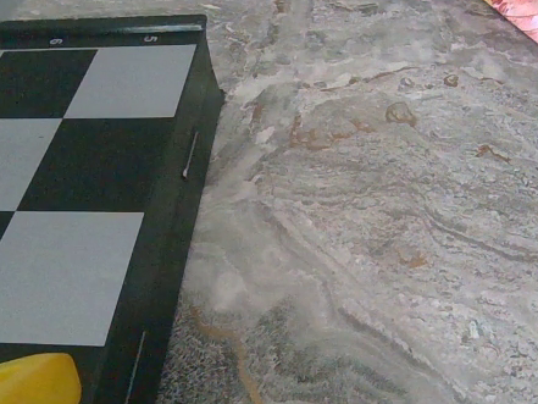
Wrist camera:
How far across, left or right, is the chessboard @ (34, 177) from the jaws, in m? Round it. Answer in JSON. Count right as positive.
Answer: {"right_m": -0.09}
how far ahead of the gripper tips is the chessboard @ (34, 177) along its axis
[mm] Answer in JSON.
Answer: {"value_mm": 68}
